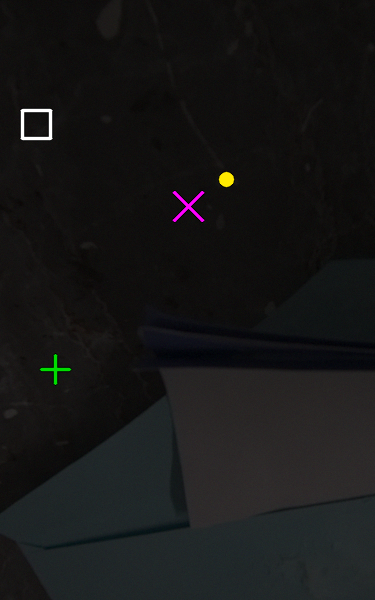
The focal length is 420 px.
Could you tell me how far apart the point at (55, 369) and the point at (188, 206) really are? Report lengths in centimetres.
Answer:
5.8 cm
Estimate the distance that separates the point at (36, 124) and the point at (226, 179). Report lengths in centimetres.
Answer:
4.5 cm
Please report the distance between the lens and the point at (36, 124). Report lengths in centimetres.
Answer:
11.7 cm
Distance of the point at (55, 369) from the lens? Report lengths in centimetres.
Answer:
12.4 cm
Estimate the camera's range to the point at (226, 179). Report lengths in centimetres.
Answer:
11.4 cm
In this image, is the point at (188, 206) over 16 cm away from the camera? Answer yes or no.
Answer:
No
